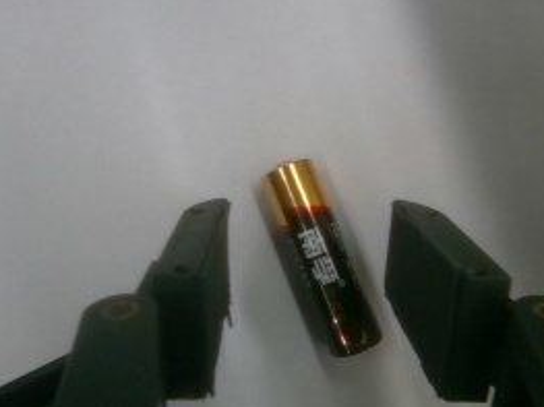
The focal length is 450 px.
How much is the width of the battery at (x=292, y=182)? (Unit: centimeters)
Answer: 1.2 cm.
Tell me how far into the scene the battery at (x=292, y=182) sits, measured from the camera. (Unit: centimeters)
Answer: 11.2 cm.
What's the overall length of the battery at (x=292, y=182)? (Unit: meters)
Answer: 0.048 m.
